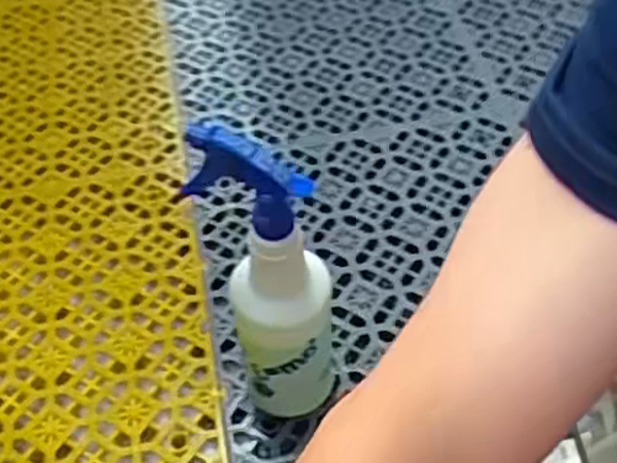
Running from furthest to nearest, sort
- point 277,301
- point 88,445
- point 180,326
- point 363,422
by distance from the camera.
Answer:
point 180,326, point 88,445, point 277,301, point 363,422

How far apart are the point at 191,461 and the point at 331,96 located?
0.542 meters

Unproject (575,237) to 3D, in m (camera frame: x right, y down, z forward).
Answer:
(0.095, 0.002, 0.293)

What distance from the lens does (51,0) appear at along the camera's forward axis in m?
1.418

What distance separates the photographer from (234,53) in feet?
4.136

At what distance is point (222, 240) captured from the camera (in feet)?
3.062

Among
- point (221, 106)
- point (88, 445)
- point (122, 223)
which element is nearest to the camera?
point (88, 445)

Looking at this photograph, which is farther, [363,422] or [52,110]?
[52,110]

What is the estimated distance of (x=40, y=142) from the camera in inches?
43.13

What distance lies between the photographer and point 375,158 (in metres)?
1.005

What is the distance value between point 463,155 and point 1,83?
68.3 cm

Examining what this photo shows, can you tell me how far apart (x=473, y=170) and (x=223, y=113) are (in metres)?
0.353

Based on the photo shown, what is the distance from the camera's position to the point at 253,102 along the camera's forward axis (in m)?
1.119

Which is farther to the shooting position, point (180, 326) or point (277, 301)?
point (180, 326)

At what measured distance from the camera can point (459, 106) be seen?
3.458 ft

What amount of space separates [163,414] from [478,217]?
1.752 feet

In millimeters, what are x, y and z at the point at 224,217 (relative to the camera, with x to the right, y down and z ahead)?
(-98, -17, 958)

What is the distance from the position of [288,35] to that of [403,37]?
0.624 ft

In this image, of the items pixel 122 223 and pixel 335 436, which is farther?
pixel 122 223

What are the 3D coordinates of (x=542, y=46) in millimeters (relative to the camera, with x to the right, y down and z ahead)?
(320, -254, 1127)

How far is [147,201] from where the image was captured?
991 millimetres

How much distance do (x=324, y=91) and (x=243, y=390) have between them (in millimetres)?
477

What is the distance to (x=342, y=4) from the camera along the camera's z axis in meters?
1.254
